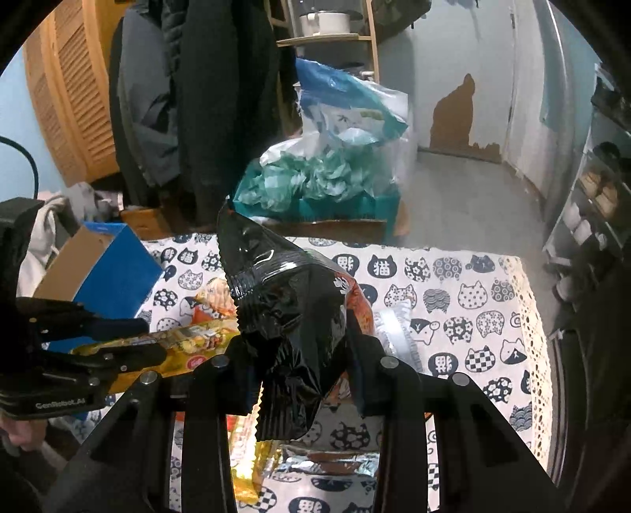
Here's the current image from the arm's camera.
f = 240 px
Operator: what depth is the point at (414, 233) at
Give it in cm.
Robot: approximately 89.3 centimetres
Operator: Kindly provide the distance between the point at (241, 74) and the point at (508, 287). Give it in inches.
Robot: approximately 24.6 inches
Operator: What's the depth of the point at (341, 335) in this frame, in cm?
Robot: approximately 9.3 centimetres
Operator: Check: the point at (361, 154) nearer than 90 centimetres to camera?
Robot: yes
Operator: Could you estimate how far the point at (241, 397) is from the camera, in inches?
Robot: approximately 2.6 inches
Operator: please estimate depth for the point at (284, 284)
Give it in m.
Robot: approximately 0.092 metres
